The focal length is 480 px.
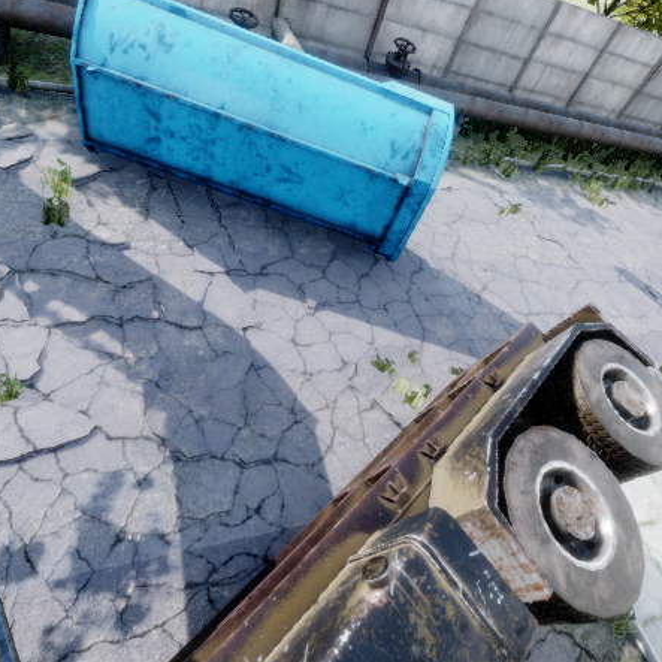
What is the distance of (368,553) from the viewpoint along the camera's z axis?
9.48 feet

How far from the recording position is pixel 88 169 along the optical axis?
822 centimetres

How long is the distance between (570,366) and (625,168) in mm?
16471

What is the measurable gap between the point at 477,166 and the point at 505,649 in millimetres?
12961

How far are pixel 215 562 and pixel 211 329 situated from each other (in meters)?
3.03

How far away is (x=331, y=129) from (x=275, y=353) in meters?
3.45

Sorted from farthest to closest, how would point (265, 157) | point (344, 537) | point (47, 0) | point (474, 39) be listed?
point (474, 39)
point (47, 0)
point (265, 157)
point (344, 537)

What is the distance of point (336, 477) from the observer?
6036 millimetres

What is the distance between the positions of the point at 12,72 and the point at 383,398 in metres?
9.14

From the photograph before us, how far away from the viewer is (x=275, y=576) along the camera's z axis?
142 inches

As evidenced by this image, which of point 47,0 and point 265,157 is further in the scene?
point 47,0

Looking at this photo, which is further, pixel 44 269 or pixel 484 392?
pixel 44 269

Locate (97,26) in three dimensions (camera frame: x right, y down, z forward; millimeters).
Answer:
(-3273, -4310, 6654)

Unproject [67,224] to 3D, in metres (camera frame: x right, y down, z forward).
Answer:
(-3.99, -1.64, 7.39)

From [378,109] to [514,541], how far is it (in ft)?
20.8

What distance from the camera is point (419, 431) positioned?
4.79 meters

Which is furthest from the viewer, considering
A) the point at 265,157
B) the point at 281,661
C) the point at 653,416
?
the point at 265,157

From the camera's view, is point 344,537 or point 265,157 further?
point 265,157

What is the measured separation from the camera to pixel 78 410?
5.66 m

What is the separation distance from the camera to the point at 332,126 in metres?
7.05

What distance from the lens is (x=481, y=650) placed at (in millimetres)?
2370

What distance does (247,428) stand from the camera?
6114 mm

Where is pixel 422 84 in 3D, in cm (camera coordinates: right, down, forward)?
(261, -702, 1310)
